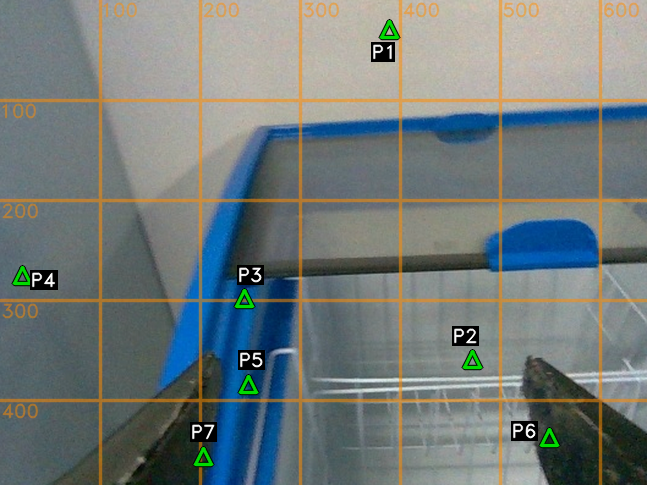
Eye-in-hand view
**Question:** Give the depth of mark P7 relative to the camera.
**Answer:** 8.8 cm

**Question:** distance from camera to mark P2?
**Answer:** 75.0 cm

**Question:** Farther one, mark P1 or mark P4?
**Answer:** mark P1

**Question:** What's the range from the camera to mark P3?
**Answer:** 38.6 cm

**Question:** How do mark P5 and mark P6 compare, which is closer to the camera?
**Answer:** mark P6

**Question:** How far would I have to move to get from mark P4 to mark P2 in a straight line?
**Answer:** 61.9 cm

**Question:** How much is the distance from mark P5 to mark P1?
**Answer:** 47.9 cm

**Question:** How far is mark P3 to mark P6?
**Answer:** 31.8 cm

